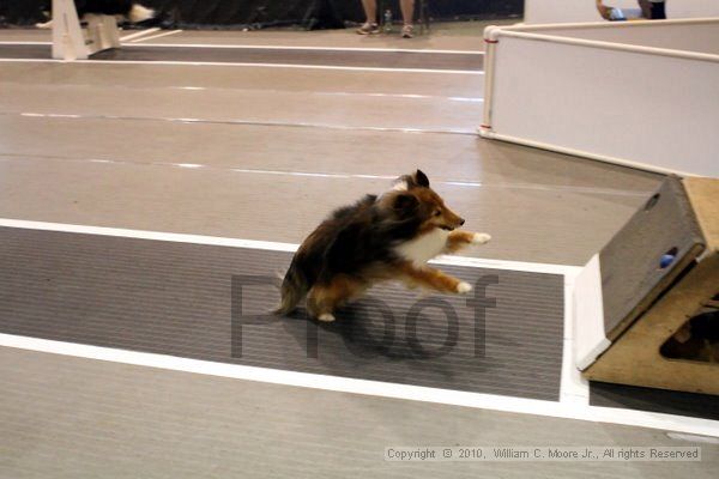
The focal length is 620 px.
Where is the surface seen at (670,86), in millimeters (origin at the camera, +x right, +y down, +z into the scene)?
(1673, -822, 3361)

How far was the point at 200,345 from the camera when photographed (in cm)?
236

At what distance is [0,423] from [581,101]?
3.28 meters

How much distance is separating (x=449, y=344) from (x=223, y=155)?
7.99 ft

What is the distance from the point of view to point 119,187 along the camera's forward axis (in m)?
3.75

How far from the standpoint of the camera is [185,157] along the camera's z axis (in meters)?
4.15

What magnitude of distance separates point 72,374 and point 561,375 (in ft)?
5.66

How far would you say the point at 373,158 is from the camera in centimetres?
398

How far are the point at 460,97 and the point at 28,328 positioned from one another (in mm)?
3601

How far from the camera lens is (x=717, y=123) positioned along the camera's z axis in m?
3.27

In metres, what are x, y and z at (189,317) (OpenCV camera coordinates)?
(-0.68, 0.32, 2.52)

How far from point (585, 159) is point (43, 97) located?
14.8 ft

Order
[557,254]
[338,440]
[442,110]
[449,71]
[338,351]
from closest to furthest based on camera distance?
[338,440], [338,351], [557,254], [442,110], [449,71]

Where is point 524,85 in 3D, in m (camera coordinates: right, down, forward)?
(1.02, -0.96, 3.88)

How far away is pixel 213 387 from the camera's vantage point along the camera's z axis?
216 centimetres

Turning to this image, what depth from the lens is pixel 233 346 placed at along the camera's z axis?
2352 mm

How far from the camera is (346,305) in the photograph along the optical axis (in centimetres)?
252

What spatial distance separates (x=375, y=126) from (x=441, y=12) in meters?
3.94

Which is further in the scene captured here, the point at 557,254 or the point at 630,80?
the point at 630,80

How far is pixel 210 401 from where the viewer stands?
2.10 metres

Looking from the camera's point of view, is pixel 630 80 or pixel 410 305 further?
pixel 630 80

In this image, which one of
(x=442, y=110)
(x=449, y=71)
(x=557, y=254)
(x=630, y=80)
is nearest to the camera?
(x=557, y=254)
